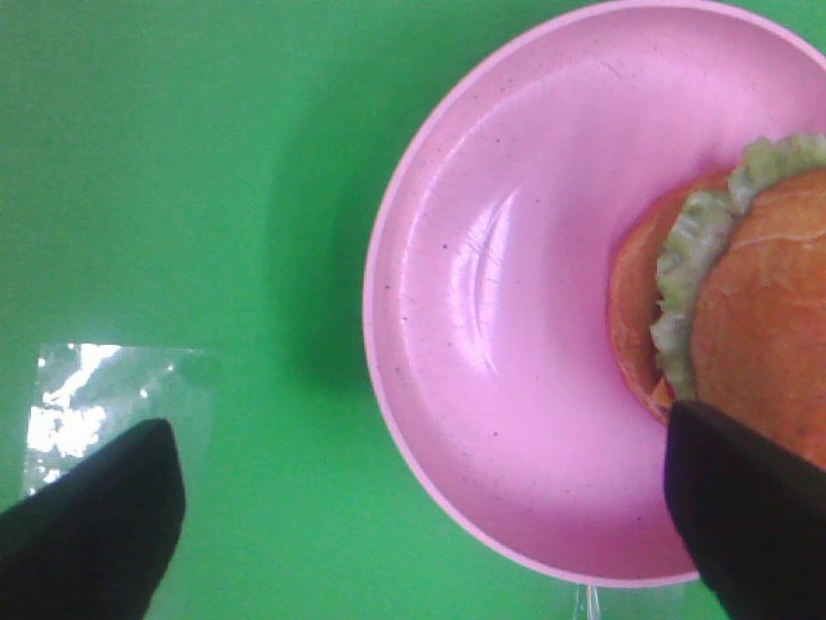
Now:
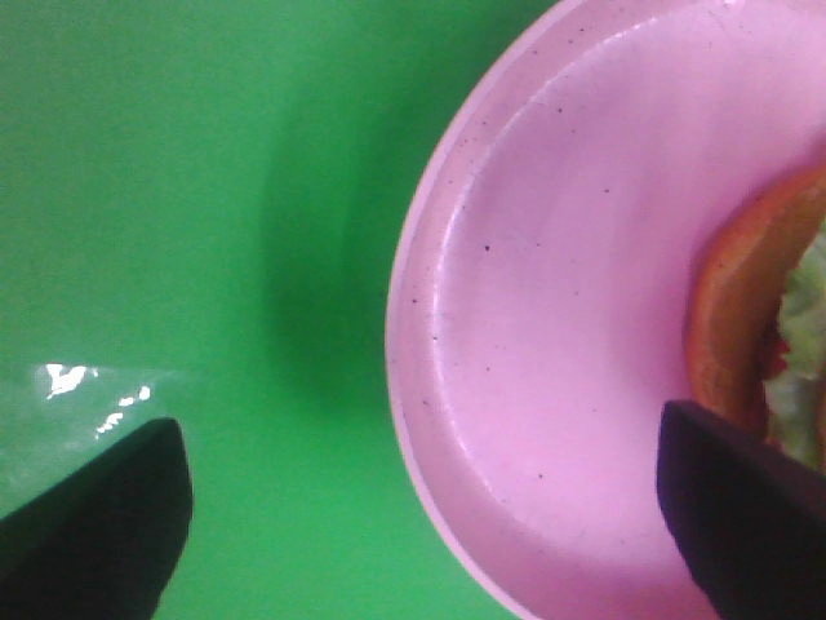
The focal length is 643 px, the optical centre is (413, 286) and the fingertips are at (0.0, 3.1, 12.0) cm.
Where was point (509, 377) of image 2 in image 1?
[466, 351]
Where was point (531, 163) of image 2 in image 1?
[476, 180]
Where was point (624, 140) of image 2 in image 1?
[549, 162]
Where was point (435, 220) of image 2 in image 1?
[402, 223]
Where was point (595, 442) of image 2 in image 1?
[539, 403]
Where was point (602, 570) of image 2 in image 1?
[551, 514]
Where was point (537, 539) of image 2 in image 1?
[494, 487]
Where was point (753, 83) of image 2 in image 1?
[646, 118]
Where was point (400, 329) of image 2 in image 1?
[375, 309]
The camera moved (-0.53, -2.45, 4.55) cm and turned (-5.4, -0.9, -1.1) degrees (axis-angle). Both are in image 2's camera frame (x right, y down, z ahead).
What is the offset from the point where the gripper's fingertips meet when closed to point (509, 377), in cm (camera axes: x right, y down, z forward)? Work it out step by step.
Match in image 1: (466, 351)
Lens distortion: small
Corrected for the turn = (466, 351) rotated by (5.4, 0.9, 1.1) degrees = (475, 291)
Parallax in y = 291 − 377 = -86 px
Pixels from centre = 291 − 286 = 5 px
Depth = (focal length × move down − pixels from centre × move ahead) ÷ parallax = (643 × (-2.45) − 5 × 4.55) ÷ (-86) = (-1575.35 − 22.75) ÷ (-86) = -1598.1 ÷ (-86) = 18.6 cm
Right of the camera = (x − centre x) × depth ÷ focal length = (509 − 413) × 18.6 ÷ 643 = 2.8 cm
Down from the camera = (y − centre y) × depth ÷ focal length = (377 − 286) × 18.6 ÷ 643 = 2.6 cm
Offset = (right, down, depth) − fingertips = (2.8, 2.6, 18.6) − (0.0, 3.1, 12.0) = (2.8, -0.5, 6.6) cm
Between the fingers? no
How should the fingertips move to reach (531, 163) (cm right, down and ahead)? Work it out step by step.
Match in image 1: (476, 180)
Lens distortion: small
Corrected for the turn = (476, 180) rotated by (5.4, 0.9, 1.1) degrees = (490, 118)
Parallax in y = 118 − 163 = -45 px
Pixels from centre = 118 − 286 = -168 px
Depth = (focal length × move down − pixels from centre × move ahead) ÷ parallax = (643 × (-2.45) − (-168) × 4.55) ÷ (-45) = (-1575.35 − (-764.4)) ÷ (-45) = -810.95 ÷ (-45) = 18.0 cm
Right of the camera = (x − centre x) × depth ÷ focal length = (531 − 413) × 18.0 ÷ 643 = 3.3 cm
Down from the camera = (y − centre y) × depth ÷ focal length = (163 − 286) × 18.0 ÷ 643 = -3.4 cm
Offset = (right, down, depth) − fingertips = (3.3, -3.4, 18.0) − (0.0, 3.1, 12.0) = (3.3, -6.5, 6.0) cm
Between the fingers? no
